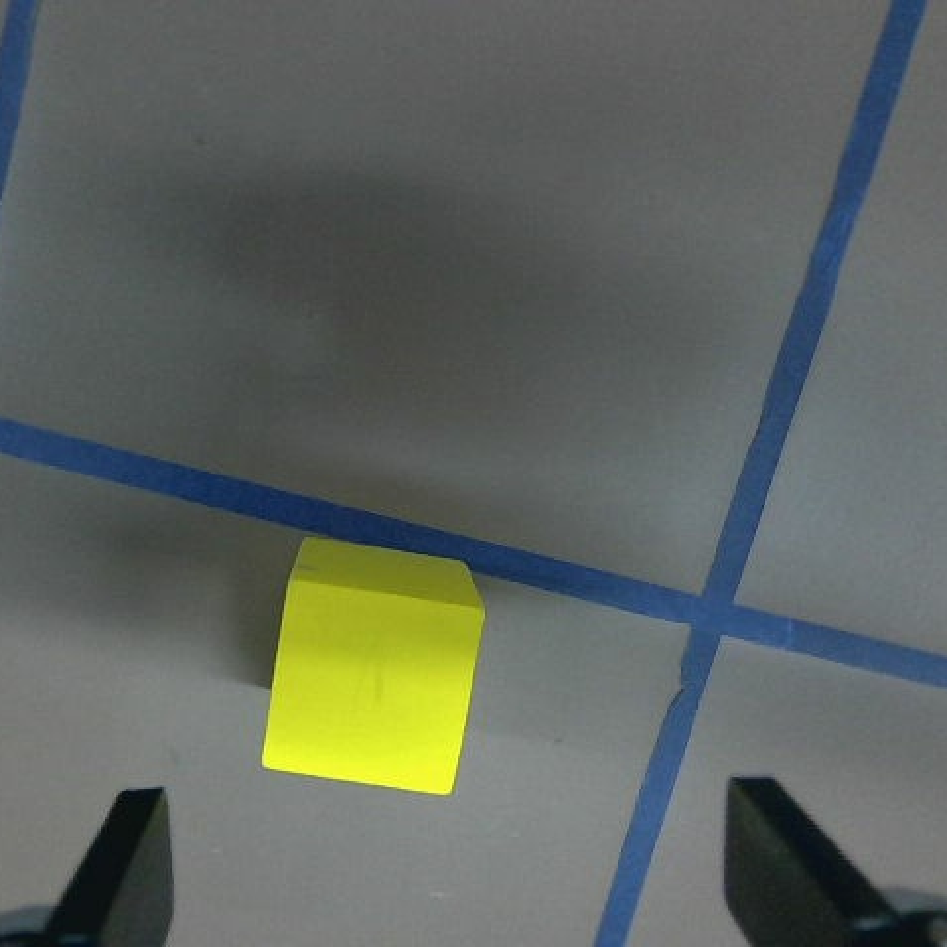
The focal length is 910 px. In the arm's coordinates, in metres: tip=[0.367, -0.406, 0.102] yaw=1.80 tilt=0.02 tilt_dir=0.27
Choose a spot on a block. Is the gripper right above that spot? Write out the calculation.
Block: pixel (375, 665)
Going straight down, the gripper lands at: (424, 697)
Error right in the picture ≈ -0.012 m
Error up in the picture ≈ 0.008 m
Picture right, in the arm's axes = (cos(yaw), sin(yaw)) = (cos(1.80), sin(1.80)) = (-0.227, 0.974)
Picture up, in the arm's axes = (-sin(yaw), cos(yaw)) = (-0.974, -0.227)
Move = error right · picture right + error up · picture up = -0.012 · (-0.227, 0.974) + 0.008 · (-0.974, -0.227) = (-0.005, -0.014) m
Target = tip + move = (0.367, -0.406) + (-0.005, -0.014) = (0.362, -0.420) m
Distance to move = √((-0.005)² + (-0.014)²) = 0.015 m
Lined up (within 0.02 m)? 0.015 < 0.02, so yes
